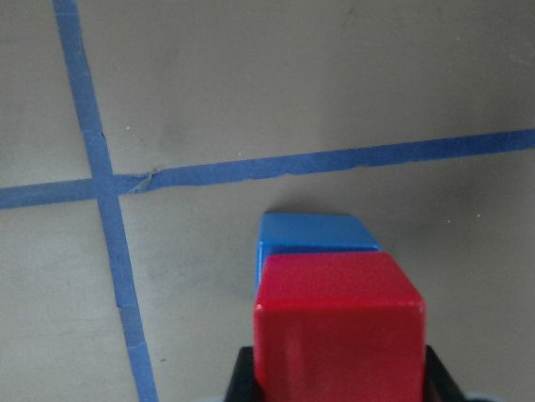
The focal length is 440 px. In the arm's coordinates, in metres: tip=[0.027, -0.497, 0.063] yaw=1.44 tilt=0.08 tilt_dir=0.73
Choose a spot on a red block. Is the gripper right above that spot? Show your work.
Red block: at (339, 315)
Where the gripper would land: (334, 369)
Offset right in the picture ≈ -0.002 m
Offset up in the picture ≈ 0.033 m
Picture right, in the arm's axes = (cos(yaw), sin(yaw)) = (cos(1.44), sin(1.44)) = (0.130, 0.991)
Picture up, in the arm's axes = (-sin(yaw), cos(yaw)) = (-0.991, 0.130)
Move = offset right × picture right + offset up × picture up = -0.002 × (0.130, 0.991) + 0.033 × (-0.991, 0.130) = (-0.033, 0.002) m
Target = tip + move = (0.027, -0.497) + (-0.033, 0.002) = (-0.006, -0.495) m
Length of the move = √((-0.033)² + 0.002²) = 0.033 m
Lined up (within 0.02 m)? 0.033 ≥ 0.02, so no
